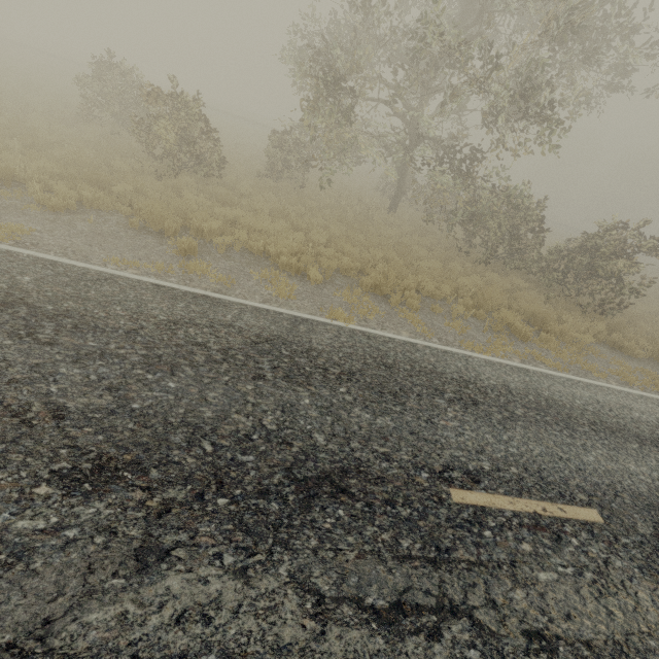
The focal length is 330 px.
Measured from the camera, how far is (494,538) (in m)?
3.72

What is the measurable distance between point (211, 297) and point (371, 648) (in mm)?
5532

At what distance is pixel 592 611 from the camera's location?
3.36 metres

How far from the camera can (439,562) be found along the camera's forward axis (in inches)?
131

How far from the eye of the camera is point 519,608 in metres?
3.19

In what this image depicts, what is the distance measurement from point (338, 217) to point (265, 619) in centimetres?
1258

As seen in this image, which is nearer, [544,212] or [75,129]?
[75,129]

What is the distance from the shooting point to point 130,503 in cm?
298

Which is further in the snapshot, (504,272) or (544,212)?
(544,212)

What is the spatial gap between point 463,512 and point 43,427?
4628 millimetres

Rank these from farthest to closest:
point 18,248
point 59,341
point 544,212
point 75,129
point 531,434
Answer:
point 544,212, point 75,129, point 18,248, point 531,434, point 59,341

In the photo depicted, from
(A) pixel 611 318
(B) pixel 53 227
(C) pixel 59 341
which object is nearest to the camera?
(C) pixel 59 341

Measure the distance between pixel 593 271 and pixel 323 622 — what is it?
1518 cm

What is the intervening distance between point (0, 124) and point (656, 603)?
19585 millimetres

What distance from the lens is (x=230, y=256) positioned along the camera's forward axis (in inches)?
332

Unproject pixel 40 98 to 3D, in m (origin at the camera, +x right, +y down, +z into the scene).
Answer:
(-14.18, -11.35, 16.17)

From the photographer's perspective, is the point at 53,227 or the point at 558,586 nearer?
the point at 558,586

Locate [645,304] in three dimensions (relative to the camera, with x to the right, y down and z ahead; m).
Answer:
(15.43, -1.23, 16.11)

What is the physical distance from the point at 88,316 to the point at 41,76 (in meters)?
29.9

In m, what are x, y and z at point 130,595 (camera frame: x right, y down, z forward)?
(-1.50, 2.01, 2.48)

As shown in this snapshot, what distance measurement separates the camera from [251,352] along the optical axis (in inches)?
205

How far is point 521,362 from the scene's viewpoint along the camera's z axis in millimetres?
8086

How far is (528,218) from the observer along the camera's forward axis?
548 inches
